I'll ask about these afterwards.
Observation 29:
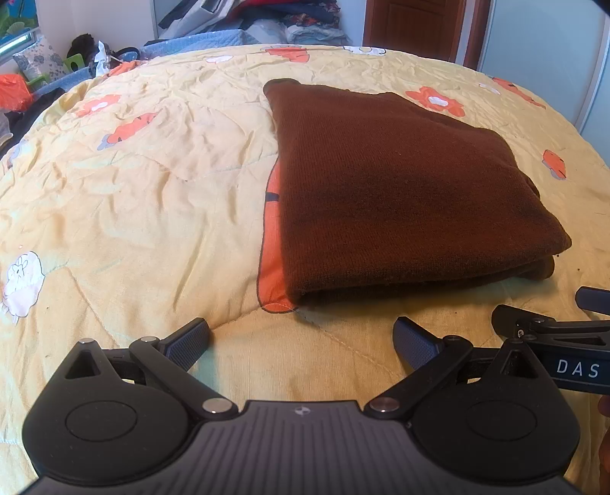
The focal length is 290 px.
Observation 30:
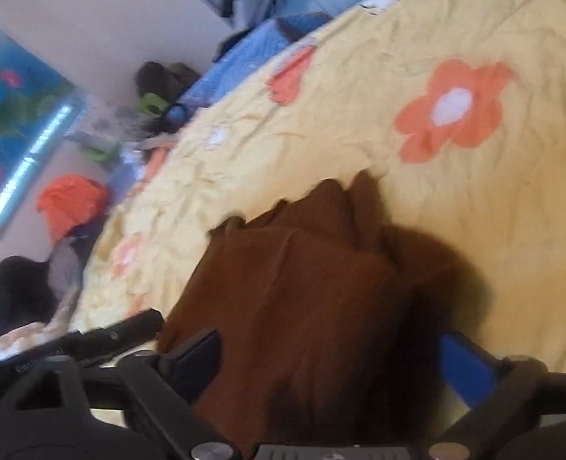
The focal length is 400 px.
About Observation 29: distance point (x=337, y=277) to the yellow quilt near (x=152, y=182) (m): 0.187
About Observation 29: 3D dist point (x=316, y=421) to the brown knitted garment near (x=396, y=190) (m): 0.142
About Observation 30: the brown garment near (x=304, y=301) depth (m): 0.177
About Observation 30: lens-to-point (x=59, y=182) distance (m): 1.571
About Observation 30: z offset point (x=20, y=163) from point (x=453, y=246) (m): 1.925
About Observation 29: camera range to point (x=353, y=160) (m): 0.175
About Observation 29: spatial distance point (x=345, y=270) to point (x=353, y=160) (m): 0.077
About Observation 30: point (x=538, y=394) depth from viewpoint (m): 0.069
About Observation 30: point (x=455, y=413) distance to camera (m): 0.126
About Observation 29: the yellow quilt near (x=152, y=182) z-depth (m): 0.223
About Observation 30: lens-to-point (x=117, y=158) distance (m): 2.379
